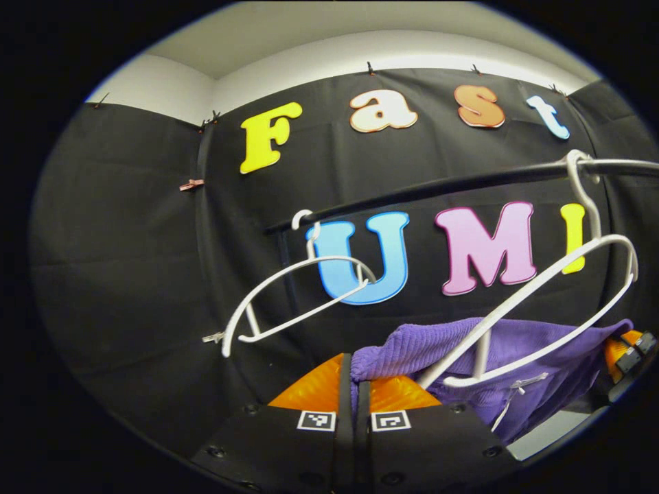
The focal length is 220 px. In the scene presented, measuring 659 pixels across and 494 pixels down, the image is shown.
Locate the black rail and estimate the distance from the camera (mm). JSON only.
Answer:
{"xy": [465, 184], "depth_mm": 168}

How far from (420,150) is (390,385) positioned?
0.718 m

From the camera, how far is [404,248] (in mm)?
636

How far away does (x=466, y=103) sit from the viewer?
0.517 m

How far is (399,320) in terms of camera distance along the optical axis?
2.188ft

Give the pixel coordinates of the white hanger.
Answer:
[553,301]

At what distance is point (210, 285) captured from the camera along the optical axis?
0.818m

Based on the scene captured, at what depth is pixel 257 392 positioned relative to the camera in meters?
0.823

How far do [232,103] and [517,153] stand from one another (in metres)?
1.295

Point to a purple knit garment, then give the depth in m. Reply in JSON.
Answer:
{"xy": [519, 342], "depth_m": 0.113}

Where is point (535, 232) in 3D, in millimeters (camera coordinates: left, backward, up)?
(-678, -489, 61)

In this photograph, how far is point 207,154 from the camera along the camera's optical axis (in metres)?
0.834

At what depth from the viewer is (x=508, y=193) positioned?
0.513m

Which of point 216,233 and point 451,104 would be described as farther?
point 216,233

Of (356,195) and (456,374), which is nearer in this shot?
(456,374)

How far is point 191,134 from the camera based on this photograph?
0.774 metres

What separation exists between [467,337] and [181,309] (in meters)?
0.907

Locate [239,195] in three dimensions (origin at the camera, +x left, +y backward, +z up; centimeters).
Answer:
(35.5, -79.1, 22.5)

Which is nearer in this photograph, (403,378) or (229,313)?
(403,378)

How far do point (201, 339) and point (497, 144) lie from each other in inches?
55.04
